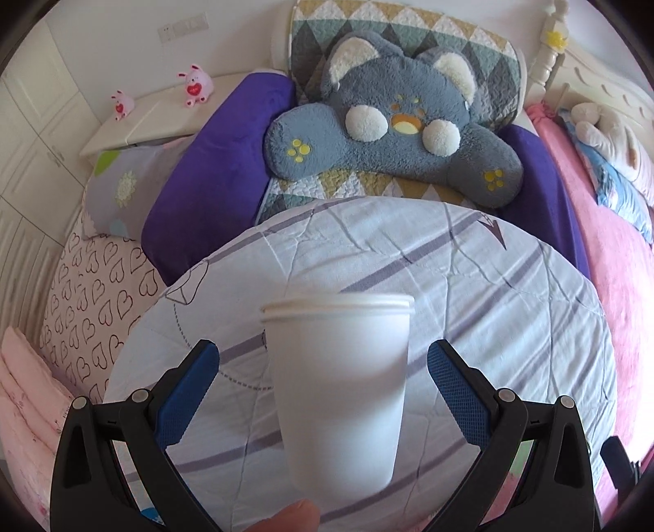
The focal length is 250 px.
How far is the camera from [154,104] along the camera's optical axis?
0.743 metres

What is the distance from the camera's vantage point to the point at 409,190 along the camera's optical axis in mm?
582

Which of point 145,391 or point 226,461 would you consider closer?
point 145,391

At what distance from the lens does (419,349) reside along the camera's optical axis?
0.141 metres

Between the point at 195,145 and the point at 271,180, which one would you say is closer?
the point at 195,145

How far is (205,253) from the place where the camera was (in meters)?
0.388

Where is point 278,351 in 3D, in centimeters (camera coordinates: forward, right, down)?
(9.5, -1.7, 3.2)

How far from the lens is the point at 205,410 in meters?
0.130

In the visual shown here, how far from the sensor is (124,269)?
0.642 metres

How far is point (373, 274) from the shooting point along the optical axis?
0.159 meters

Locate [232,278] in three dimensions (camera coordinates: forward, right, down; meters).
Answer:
(0.163, -0.060, 0.006)

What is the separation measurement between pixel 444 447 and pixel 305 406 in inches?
4.20

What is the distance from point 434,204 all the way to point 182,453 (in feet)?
0.876

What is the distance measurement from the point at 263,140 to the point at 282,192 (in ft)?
0.452

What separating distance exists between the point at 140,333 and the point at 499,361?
10.34 inches

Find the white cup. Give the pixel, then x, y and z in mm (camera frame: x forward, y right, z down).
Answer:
[337,384], at (86, 6, 42)

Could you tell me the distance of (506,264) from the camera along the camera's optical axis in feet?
0.520
